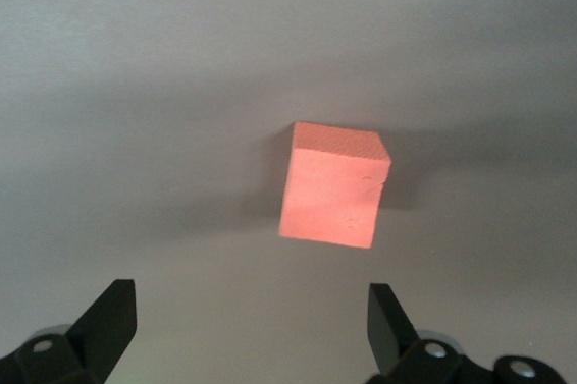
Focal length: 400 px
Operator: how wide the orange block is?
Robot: Around 0.057 metres, I'd say.
